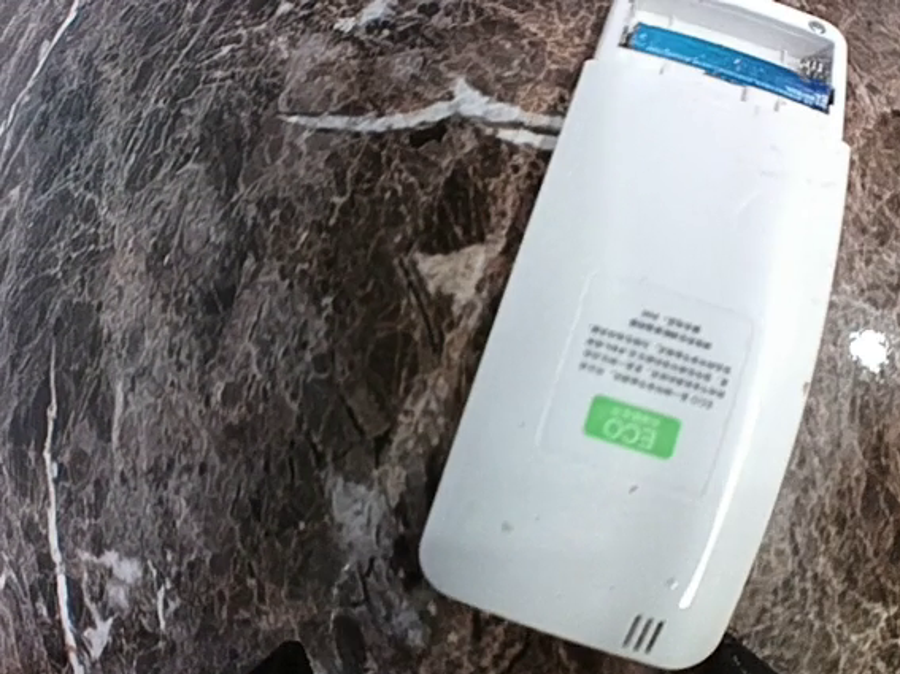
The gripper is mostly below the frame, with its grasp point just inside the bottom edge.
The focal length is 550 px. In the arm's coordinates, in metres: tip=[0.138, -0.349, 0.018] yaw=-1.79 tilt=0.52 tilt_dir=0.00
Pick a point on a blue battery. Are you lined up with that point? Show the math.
Blue battery: pixel (721, 62)
Going straight down, the gripper lands at: (512, 654)
Offset right in the picture ≈ 0.046 m
Offset up in the picture ≈ 0.117 m
Picture right, in the arm's axes = (cos(yaw), sin(yaw)) = (cos(-1.79), sin(-1.79)) = (-0.217, -0.976)
Picture up, in the arm's axes = (-sin(yaw), cos(yaw)) = (0.976, -0.217)
Move = offset right × picture right + offset up × picture up = 0.046 × (-0.217, -0.976) + 0.117 × (0.976, -0.217) = (0.104, -0.070) m
Goal = tip + move = (0.138, -0.349) + (0.104, -0.070) = (0.242, -0.419) m
Distance to move = √(0.104² + (-0.070)²) = 0.125 m
Lined up (within 0.02 m)? 0.125 ≥ 0.02, so no
